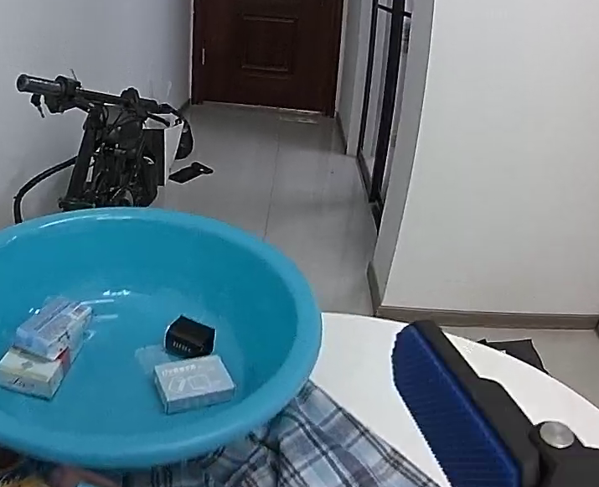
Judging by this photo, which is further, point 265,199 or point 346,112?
point 346,112

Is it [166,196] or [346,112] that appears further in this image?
[346,112]

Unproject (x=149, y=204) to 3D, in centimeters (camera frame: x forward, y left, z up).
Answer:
(237.7, 71.1, 18.4)

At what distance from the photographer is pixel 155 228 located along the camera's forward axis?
53.9 cm

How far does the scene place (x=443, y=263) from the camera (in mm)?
1731

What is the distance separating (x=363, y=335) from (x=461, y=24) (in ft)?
3.725

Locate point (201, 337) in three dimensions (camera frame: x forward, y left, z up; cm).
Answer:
(48.1, 9.0, -9.0)

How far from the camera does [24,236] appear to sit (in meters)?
0.473

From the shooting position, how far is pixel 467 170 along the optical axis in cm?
156.7

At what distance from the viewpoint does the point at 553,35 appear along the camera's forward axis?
134.5 cm

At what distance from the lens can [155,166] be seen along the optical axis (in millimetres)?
2410

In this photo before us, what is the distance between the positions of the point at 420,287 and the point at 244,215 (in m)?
0.992

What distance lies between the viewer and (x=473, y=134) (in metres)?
1.509

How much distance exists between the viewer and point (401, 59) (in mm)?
2410

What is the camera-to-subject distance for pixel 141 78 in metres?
2.646

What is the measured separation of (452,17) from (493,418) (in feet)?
4.872

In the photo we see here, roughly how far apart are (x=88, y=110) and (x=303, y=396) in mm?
780

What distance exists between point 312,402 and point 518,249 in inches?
58.35

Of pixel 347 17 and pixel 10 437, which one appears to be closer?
pixel 10 437

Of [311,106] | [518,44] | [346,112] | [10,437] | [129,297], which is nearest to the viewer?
[10,437]

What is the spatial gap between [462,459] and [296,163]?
3.077 metres

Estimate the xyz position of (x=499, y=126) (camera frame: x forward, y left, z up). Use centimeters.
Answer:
(149.3, -63.6, 33.2)

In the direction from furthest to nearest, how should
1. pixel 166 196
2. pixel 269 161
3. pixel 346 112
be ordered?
pixel 346 112 > pixel 269 161 > pixel 166 196
